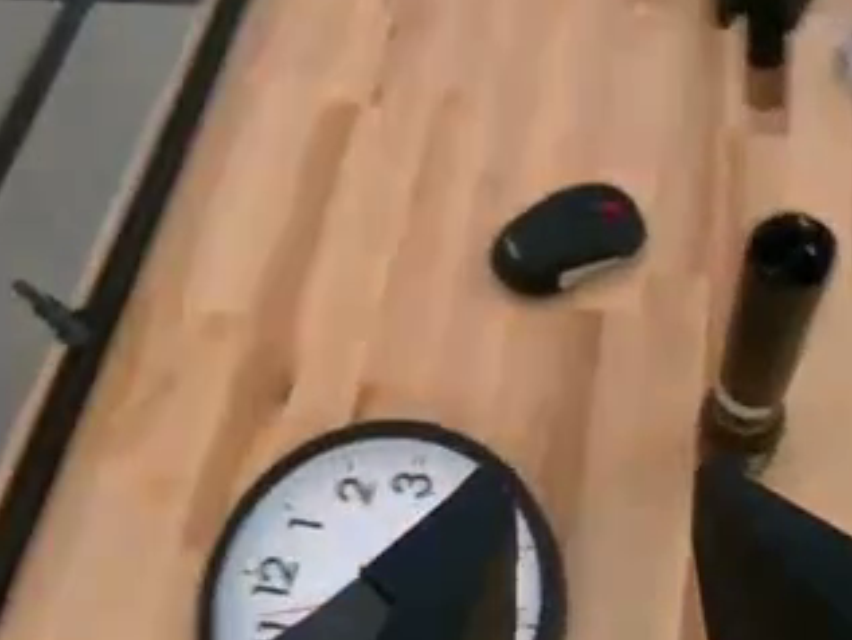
**1 inch: is the mouse wider than that? Write 1 for yes and 0 for no.**
1

**Quick one: depth of the mouse, in inches? Digits only.**
22.9

**From this vantage point, how far off is the dark cylindrical flashlight near (791, 243), in inches? Digits only.**
14.1

**how big is the mouse lengthwise
Answer in inches. Digits only.**
4.2

